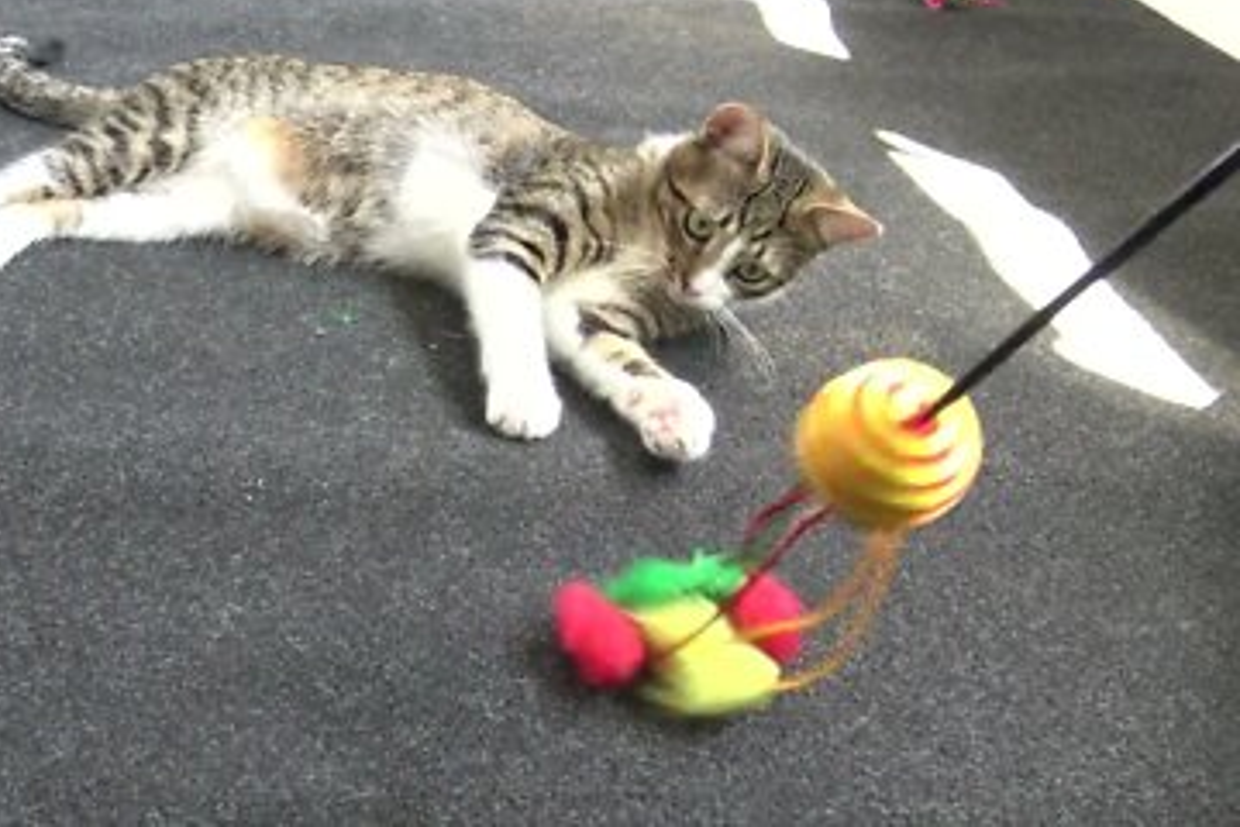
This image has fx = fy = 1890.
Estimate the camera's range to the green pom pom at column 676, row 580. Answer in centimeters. Depth: 63.6 cm.
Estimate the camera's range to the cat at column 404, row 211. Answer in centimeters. Depth: 83.2 cm.
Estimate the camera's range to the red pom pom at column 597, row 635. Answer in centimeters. Depth: 61.4 cm.
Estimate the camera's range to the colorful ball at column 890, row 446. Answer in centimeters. Depth: 52.0 cm.
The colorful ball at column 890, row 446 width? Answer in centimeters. It's about 5.1 cm across.
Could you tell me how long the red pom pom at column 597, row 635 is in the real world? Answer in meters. It measures roughly 0.038 m.
